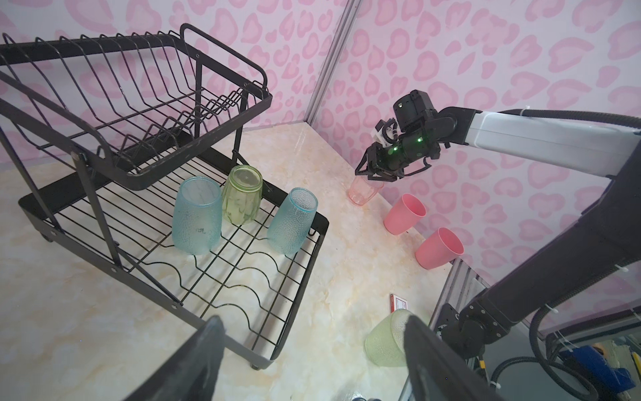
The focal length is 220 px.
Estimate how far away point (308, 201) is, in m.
0.42
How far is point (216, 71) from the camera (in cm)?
39.3
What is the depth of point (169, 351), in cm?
31.8
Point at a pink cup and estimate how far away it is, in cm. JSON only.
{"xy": [441, 247], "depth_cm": 57.8}
